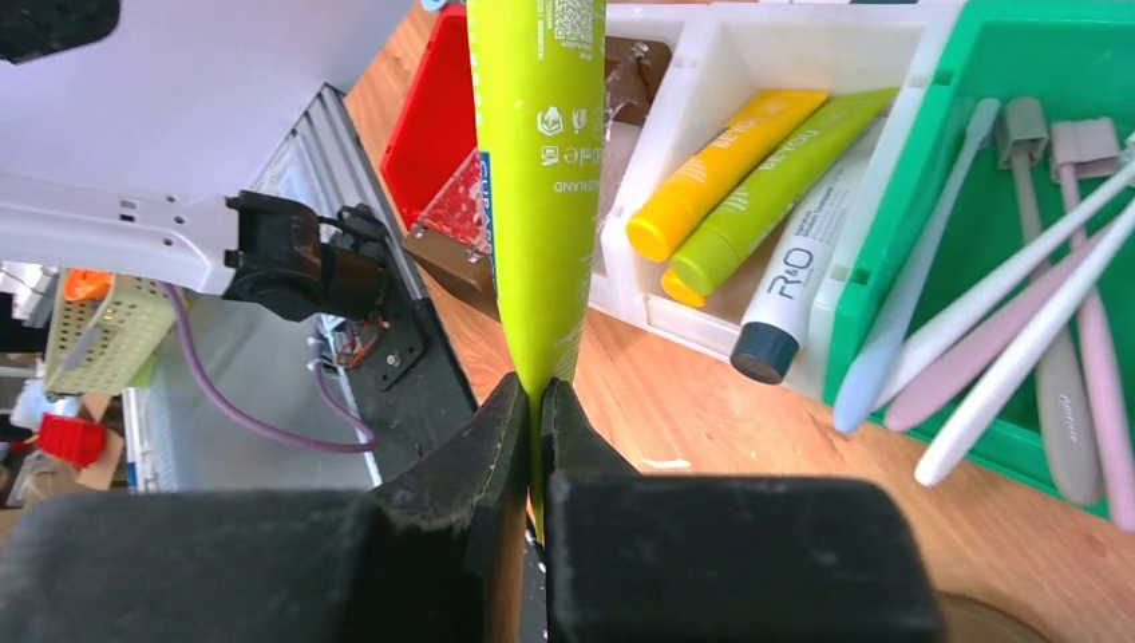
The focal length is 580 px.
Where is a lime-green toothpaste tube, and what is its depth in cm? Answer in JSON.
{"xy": [743, 220], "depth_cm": 28.8}
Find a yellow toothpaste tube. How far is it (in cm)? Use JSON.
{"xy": [695, 188], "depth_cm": 29.9}
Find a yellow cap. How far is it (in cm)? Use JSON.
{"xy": [683, 295], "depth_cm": 32.5}
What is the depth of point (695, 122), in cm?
32.1
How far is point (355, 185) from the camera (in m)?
0.621
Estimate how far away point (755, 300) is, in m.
0.278
